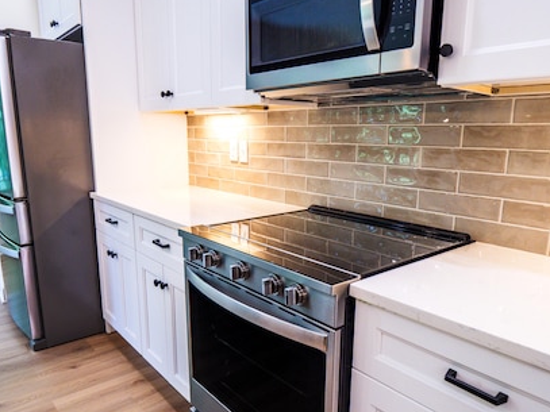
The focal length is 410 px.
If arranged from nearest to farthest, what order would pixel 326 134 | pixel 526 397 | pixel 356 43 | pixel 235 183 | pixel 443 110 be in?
pixel 526 397
pixel 356 43
pixel 443 110
pixel 326 134
pixel 235 183

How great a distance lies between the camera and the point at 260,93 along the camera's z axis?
1581 mm

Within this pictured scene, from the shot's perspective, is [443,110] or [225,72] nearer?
[443,110]

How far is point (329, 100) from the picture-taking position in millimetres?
1735

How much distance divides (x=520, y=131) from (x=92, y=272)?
2424 mm

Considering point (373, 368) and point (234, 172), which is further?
point (234, 172)

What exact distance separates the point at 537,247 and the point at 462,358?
2.05ft

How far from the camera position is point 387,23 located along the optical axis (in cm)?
107

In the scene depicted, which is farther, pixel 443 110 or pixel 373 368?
pixel 443 110

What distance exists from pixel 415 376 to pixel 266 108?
1508 mm

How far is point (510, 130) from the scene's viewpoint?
1.24 metres

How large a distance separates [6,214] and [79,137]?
64 centimetres

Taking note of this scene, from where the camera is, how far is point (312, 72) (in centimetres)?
129

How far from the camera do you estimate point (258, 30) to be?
1.49 metres

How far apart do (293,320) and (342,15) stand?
0.88 meters

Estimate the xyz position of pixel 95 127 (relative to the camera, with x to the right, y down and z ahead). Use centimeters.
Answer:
(-104, -45, 245)

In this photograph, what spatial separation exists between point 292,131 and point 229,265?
2.88 ft

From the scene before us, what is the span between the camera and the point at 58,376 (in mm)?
2229

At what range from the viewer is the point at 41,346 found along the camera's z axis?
2490 millimetres

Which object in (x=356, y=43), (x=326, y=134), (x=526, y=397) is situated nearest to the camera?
(x=526, y=397)

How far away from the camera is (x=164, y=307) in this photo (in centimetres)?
188

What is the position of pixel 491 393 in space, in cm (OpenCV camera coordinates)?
(42, 36, 76)

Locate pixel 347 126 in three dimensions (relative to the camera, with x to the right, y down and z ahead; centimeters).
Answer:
(31, -33, 171)
